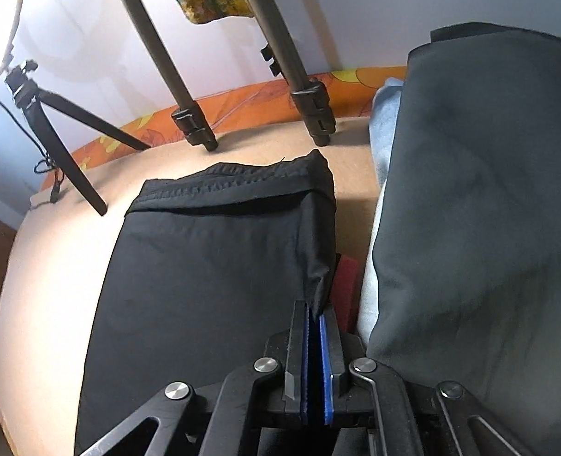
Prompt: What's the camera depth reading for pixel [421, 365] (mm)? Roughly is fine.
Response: 77 mm

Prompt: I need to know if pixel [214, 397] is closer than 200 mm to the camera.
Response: yes

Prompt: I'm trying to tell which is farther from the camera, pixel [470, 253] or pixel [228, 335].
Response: pixel [228, 335]

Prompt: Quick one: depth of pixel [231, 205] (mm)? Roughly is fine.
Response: 158 mm

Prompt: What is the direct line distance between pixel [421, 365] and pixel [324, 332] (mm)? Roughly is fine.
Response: 37 mm

